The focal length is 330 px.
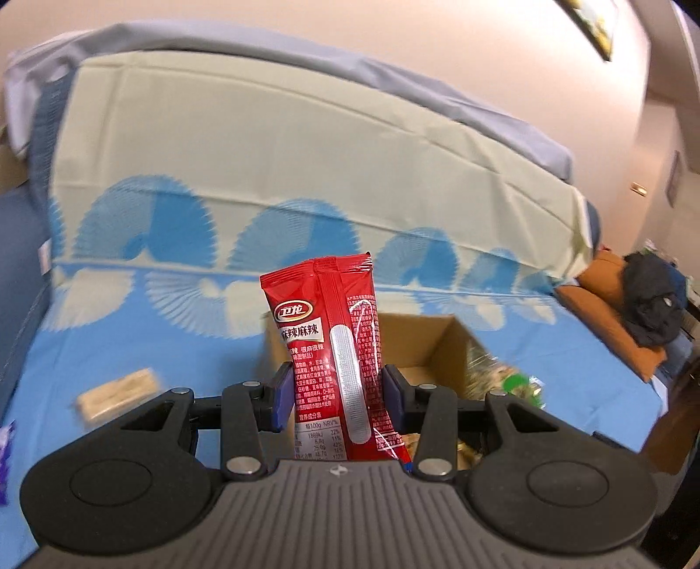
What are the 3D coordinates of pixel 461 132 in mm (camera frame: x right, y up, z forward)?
(271, 366, 647)

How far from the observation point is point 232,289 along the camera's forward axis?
0.556 meters

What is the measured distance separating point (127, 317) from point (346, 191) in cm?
44.8

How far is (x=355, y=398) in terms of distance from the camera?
0.134 metres

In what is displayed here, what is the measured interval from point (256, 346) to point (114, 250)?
0.305m

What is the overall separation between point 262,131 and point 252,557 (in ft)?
1.871

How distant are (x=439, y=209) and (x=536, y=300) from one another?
1.792 feet

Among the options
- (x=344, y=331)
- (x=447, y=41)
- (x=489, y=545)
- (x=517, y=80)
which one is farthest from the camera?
(x=517, y=80)

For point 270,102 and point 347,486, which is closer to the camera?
point 347,486

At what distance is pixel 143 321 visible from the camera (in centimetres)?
44.0

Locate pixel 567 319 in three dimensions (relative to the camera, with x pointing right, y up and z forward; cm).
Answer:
(76.1, -9.3, 91.2)

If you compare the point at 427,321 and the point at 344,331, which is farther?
the point at 427,321

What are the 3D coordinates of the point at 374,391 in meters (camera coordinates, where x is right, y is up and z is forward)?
(0.013, -0.043, 0.136)

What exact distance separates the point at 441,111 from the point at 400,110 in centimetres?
13.0

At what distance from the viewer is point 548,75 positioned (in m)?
0.765

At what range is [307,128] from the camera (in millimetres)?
524

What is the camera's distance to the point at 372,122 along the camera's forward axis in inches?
22.25

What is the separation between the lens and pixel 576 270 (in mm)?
1035

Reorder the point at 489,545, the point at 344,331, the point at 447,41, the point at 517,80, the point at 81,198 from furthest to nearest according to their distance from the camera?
the point at 517,80 > the point at 447,41 > the point at 81,198 > the point at 344,331 > the point at 489,545

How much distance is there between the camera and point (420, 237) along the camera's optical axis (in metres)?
0.701

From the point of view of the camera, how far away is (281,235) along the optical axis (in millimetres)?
579

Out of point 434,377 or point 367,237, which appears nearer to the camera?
point 434,377

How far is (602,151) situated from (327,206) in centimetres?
137.6
